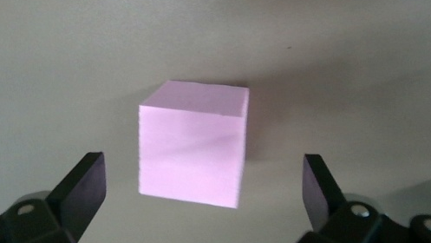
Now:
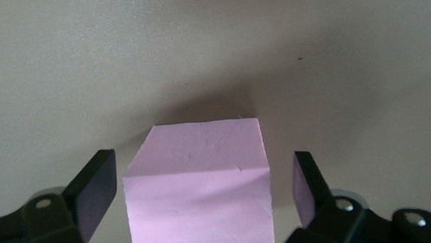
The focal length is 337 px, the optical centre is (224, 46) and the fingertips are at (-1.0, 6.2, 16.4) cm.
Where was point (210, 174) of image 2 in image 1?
[200, 114]
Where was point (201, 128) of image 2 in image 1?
[203, 87]
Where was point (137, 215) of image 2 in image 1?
[146, 134]
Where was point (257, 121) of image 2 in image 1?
[247, 90]
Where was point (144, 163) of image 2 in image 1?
[156, 100]
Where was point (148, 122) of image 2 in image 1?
[163, 78]
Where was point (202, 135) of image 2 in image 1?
[202, 92]
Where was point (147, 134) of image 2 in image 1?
[162, 84]
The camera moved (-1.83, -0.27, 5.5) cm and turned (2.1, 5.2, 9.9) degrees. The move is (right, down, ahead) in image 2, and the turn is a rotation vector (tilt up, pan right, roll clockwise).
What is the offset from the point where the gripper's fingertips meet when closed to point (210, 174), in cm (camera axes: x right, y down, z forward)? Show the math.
In image 1: (200, 114)
Lens distortion: small
Corrected for the turn = (200, 114) rotated by (-2.1, -5.2, -9.9) degrees = (182, 133)
Parallax in y = 133 - 174 = -41 px
Pixels from centre = 133 - 46 = 87 px
Depth = (focal length * move down - pixels from centre * move ahead) / parallax = (337 * (-0.27) - 87 * 5.5) / (-41) = (-90.99 - 478.5) / (-41) = -569.49 / (-41) = 13.9 cm
Right of the camera = (x - centre x) * depth / focal length = (210 - 224) * 13.9 / 337 = -0.6 cm
Down from the camera = (y - centre y) * depth / focal length = (174 - 46) * 13.9 / 337 = 5.3 cm
Offset = (right, down, depth) - fingertips = (-0.6, 5.3, 13.9) - (-1.0, 6.2, 16.4) = (0.4, -0.9, -2.5) cm
Between the fingers? maybe
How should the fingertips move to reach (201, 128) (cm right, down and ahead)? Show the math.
In image 1: (203, 87)
Lens distortion: small
Corrected for the turn = (203, 87) rotated by (-2.1, -5.2, -9.9) degrees = (181, 106)
Parallax in y = 106 - 128 = -22 px
Pixels from centre = 106 - 46 = 60 px
Depth = (focal length * move down - pixels from centre * move ahead) / parallax = (337 * (-0.27) - 60 * 5.5) / (-22) = (-90.99 - 330) / (-22) = -420.99 / (-22) = 19.1 cm
Right of the camera = (x - centre x) * depth / focal length = (201 - 224) * 19.1 / 337 = -1.3 cm
Down from the camera = (y - centre y) * depth / focal length = (128 - 46) * 19.1 / 337 = 4.6 cm
Offset = (right, down, depth) - fingertips = (-1.3, 4.6, 19.1) - (-1.0, 6.2, 16.4) = (-0.3, -1.6, 2.7) cm
Between the fingers? no
